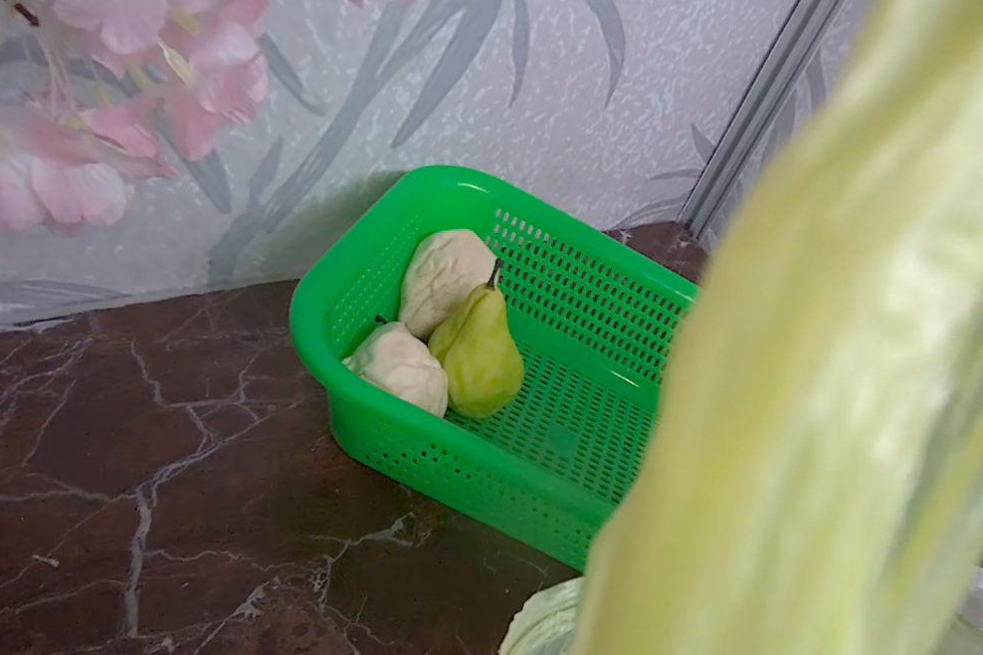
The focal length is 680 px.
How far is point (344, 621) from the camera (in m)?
0.377
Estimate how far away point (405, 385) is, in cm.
41.7
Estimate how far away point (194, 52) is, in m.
0.186
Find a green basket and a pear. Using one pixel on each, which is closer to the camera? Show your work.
Green basket: at (537, 493), depth ≈ 37.0 cm
Pear: at (476, 352), depth ≈ 46.8 cm
Compare the depths: 37.0 < 46.8
Closer to the camera: green basket
